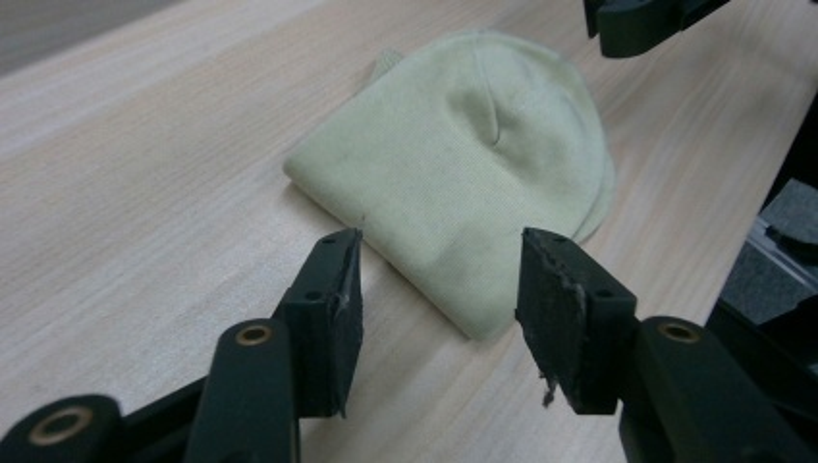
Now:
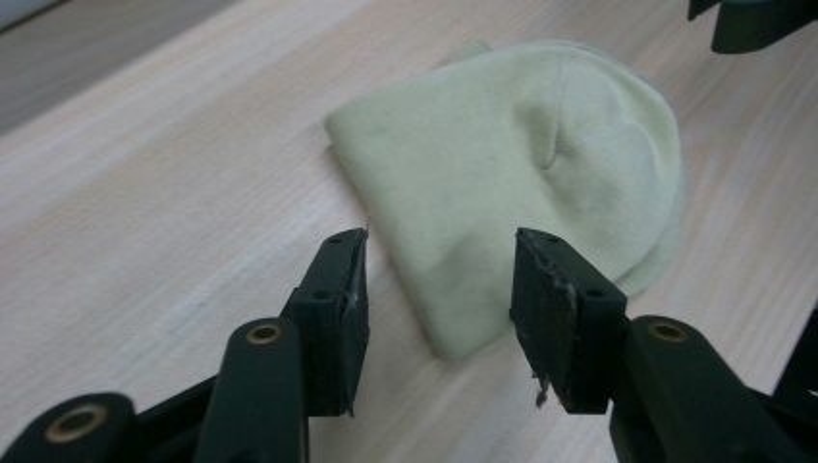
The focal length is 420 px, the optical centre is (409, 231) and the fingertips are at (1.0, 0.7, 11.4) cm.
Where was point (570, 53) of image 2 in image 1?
[475, 38]
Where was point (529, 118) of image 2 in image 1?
[465, 104]
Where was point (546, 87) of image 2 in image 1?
[468, 73]
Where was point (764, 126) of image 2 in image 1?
[674, 133]
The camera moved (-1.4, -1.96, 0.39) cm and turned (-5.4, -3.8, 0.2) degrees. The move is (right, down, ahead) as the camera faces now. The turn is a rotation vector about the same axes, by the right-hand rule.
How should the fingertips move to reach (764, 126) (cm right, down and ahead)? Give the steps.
Same point in image 1: (674, 133)
Lens distortion: small
With the camera's turn undone = (674, 133) rotated by (5.4, 3.8, -0.2) degrees = (723, 83)
Shift in y = 83 − 126 = -43 px
Pixels from centre = 83 − 231 = -148 px
Depth = (focal length × move down − pixels from centre × move ahead) / shift = (420 × (-1.96) − (-148) × 0.39) / (-43) = (-823.2 − (-57.72)) / (-43) = -765.48 / (-43) = 17.8 cm
Right of the camera ≈ 15.2 cm
Down from the camera ≈ -4.5 cm
From the fingertips = (right, down, depth) − fingertips = (15.2, -4.5, 17.8) − (1.0, 0.7, 11.4) = (14.2, -5.2, 6.4) cm
Is that point where the fingertips would close? no
